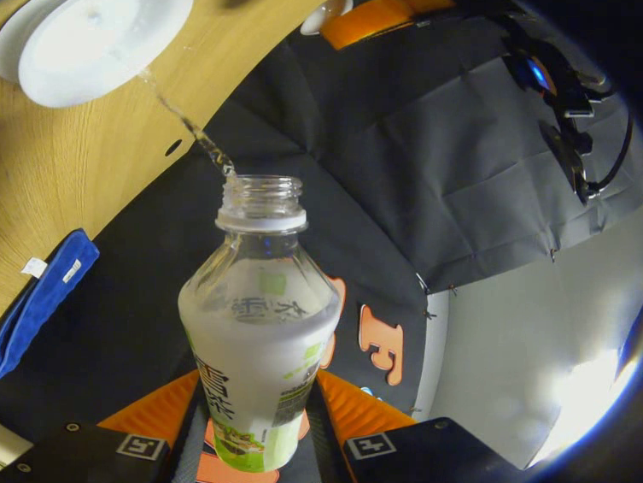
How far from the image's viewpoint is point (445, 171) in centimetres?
85.5

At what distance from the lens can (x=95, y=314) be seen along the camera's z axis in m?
0.359

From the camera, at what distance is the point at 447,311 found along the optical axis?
5.687 ft

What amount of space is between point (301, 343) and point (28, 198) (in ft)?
0.968

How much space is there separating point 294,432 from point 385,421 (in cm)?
6.3

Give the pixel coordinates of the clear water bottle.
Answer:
(256, 336)

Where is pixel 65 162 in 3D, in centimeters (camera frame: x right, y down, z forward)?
(-25.4, -9.9, 17.9)

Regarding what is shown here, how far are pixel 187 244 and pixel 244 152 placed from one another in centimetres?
34.7

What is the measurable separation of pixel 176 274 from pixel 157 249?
0.075m

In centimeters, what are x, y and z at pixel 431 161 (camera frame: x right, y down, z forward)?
(38.0, -29.5, 83.0)

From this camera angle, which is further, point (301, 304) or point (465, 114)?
point (465, 114)

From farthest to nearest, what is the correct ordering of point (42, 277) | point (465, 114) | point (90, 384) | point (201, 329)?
point (465, 114), point (90, 384), point (42, 277), point (201, 329)

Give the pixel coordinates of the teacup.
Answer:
(102,32)

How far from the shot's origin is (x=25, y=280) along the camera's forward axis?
202 mm

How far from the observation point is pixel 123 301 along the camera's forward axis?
0.409 meters

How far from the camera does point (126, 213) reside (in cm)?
48.1

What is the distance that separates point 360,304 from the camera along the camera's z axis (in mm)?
922

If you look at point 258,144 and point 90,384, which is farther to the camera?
point 258,144

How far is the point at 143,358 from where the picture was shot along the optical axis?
386 mm
